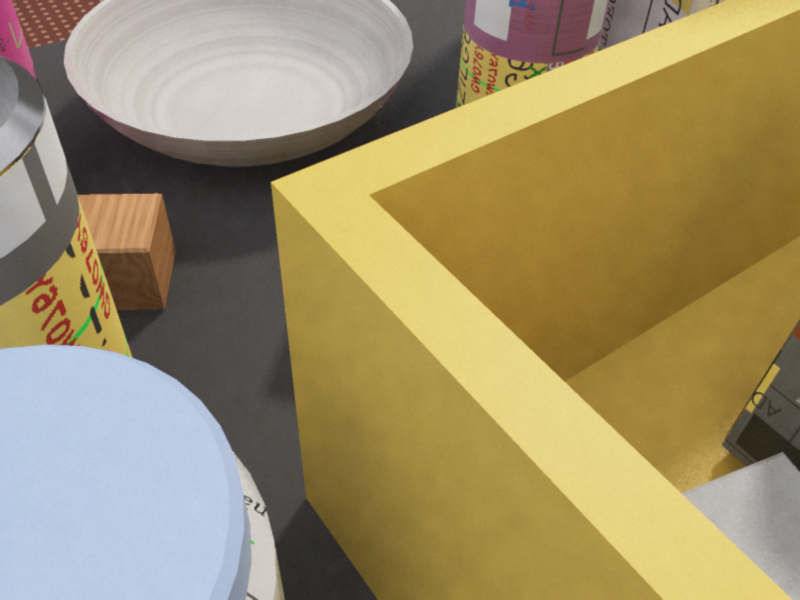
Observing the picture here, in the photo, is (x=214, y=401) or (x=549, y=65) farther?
(x=549, y=65)

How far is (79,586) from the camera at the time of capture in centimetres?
11.5

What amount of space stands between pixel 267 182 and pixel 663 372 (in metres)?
0.18

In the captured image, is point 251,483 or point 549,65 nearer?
point 251,483

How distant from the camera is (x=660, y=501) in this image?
11.2 cm

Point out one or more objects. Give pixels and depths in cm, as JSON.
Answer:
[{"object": "cube", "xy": [132, 247], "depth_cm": 27.2}]

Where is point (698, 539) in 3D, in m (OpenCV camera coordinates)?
(0.040, 0.032, 0.108)

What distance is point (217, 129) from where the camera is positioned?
14.29 inches

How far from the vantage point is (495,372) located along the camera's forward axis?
0.13 metres

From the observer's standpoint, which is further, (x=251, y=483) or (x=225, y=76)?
(x=225, y=76)

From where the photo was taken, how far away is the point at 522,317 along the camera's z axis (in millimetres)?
225

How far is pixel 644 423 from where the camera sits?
26.3cm

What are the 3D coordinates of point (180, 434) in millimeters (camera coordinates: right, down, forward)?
(-36, 22, 133)

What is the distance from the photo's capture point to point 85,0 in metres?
2.20

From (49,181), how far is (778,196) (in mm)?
235

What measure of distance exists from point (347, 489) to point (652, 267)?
0.400ft

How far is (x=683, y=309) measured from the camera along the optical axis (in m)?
0.30
